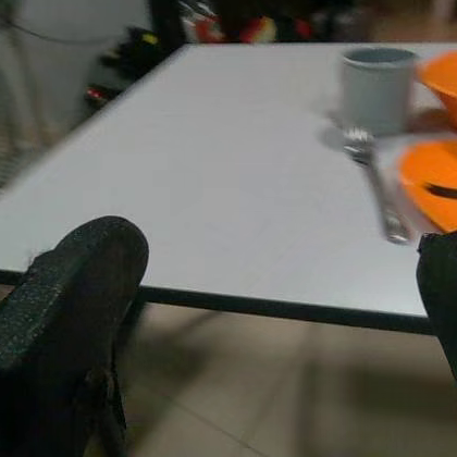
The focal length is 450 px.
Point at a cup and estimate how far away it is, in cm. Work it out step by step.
Location: (378, 74)
Edge pixels: (342, 89), (410, 93)
Size in the image = √((410 − 342)² + (93 − 89)²) = 68 px
Actual size ≈ 7.3 cm
Distance = focal length × actual size / size in the image = 450 × 7.3 / 68 = 48.3 cm
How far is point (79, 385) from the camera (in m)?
0.07
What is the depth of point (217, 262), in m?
0.34
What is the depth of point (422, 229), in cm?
35.1
